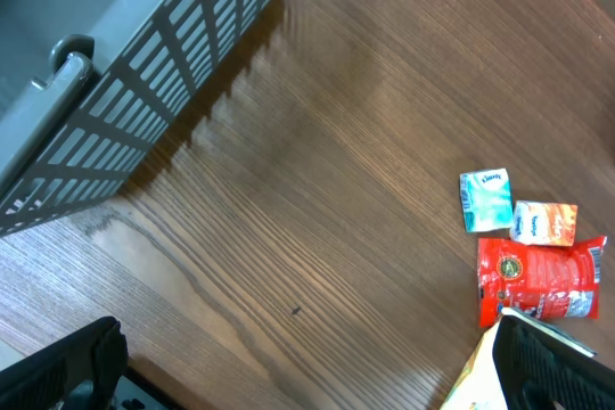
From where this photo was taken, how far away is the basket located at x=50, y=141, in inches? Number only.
7.5
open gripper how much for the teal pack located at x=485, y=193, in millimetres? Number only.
56
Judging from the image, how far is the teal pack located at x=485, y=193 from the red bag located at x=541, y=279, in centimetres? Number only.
12.8
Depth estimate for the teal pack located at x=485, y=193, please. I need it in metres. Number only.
0.438
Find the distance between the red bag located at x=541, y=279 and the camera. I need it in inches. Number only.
17.6
